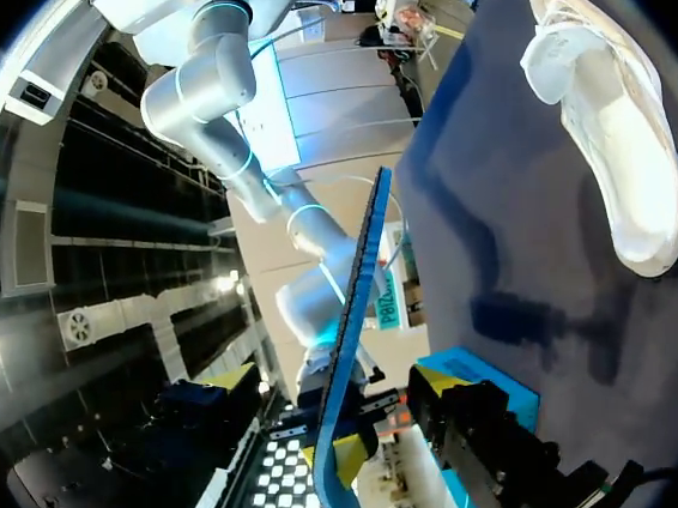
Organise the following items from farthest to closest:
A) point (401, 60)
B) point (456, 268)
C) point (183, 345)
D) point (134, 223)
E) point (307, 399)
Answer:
point (183, 345), point (134, 223), point (401, 60), point (456, 268), point (307, 399)

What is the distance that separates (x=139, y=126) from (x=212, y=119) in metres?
6.358

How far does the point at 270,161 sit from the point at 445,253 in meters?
1.574

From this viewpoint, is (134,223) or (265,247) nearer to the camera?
(265,247)

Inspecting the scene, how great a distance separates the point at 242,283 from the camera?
716.3cm

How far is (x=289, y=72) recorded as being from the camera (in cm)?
202.4

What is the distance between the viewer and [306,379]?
0.269 metres

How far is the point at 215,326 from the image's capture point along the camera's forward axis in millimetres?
5814

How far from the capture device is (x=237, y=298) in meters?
7.087

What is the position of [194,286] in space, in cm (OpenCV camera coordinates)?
(-351.8, 75.4, 543.3)

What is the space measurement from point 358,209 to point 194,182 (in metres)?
5.781

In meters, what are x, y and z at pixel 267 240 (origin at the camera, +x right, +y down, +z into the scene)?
(-0.630, -0.127, 2.186)

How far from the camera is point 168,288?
15.131ft

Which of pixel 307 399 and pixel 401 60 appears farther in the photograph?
pixel 401 60

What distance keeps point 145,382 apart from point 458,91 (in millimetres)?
5646

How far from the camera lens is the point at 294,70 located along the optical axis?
6.642ft

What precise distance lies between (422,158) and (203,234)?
655.5 centimetres

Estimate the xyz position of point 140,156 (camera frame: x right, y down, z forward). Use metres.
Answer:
(-4.445, -2.322, 4.122)

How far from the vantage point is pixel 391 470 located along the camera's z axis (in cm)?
486.8

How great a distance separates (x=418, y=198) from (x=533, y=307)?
1.793 feet

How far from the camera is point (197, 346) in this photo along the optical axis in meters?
5.005

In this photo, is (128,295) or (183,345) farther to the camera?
(183,345)

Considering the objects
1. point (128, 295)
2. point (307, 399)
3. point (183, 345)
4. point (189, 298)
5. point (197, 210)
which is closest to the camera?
point (307, 399)
